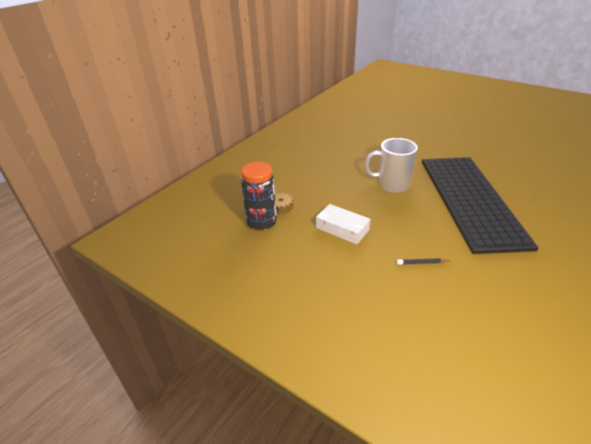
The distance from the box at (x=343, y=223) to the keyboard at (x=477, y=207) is thirty-one centimetres.
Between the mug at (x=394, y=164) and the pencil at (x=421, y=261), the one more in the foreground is the pencil.
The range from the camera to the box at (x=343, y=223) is eighty-four centimetres.
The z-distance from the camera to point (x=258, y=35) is one hundred twenty-eight centimetres.
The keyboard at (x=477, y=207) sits eighty-nine centimetres from the camera.
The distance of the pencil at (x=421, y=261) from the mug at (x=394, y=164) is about twenty-six centimetres.
